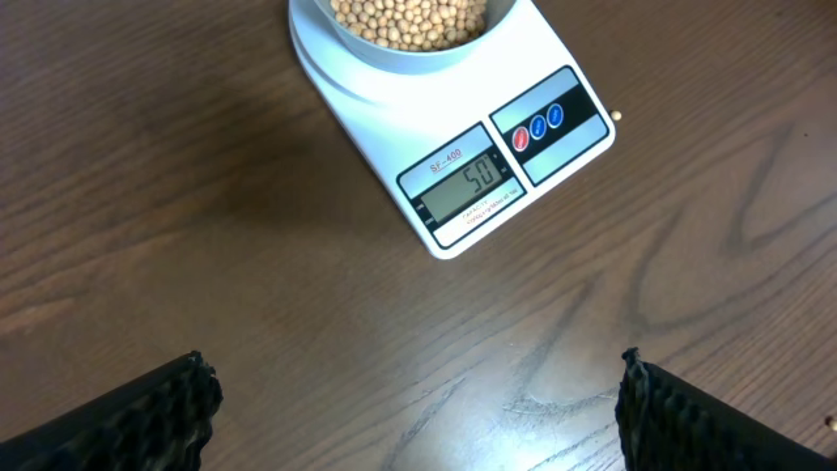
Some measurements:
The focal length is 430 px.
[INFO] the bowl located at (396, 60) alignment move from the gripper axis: 0.013 m left and 0.057 m up
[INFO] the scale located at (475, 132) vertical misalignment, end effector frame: 0.012 m up
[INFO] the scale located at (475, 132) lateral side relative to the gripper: Right
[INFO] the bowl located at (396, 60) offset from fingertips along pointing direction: 0.164 m
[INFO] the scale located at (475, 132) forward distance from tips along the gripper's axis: 0.201 m
